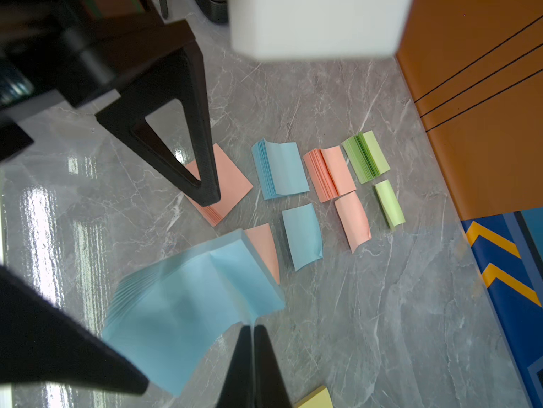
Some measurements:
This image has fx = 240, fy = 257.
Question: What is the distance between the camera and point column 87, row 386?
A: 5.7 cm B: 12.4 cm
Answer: A

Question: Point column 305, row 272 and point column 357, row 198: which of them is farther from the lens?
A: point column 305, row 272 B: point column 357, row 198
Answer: B

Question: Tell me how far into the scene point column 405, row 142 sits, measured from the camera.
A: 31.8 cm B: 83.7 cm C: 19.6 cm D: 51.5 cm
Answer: D

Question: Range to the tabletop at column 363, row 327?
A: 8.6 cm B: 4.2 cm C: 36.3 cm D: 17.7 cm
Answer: C

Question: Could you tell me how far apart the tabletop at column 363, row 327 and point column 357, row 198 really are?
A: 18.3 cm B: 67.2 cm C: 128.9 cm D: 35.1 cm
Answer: A

